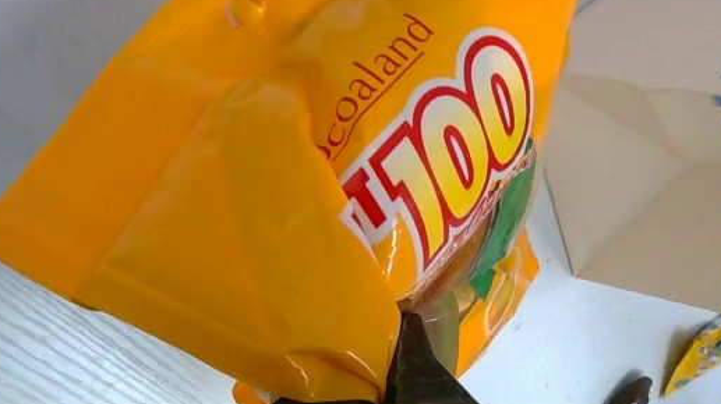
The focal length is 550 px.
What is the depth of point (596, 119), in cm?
27.6
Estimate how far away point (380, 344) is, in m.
0.100
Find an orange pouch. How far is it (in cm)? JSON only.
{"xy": [303, 156], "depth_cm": 10.0}
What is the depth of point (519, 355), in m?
0.348
